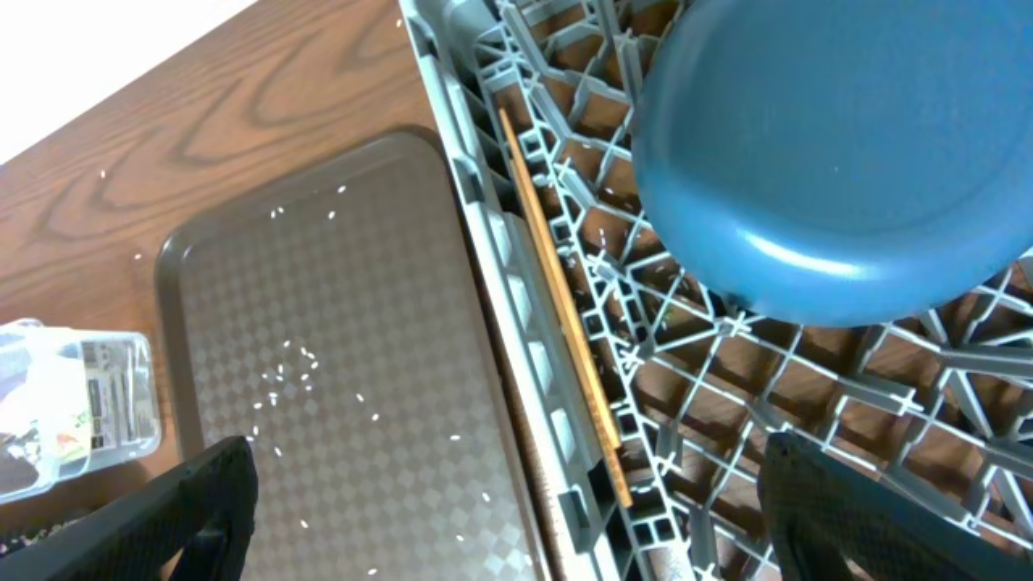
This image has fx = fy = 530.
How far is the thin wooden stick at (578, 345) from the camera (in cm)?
35.2
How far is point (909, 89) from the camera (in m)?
0.217
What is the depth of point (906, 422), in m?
0.300
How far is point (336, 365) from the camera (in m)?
0.419
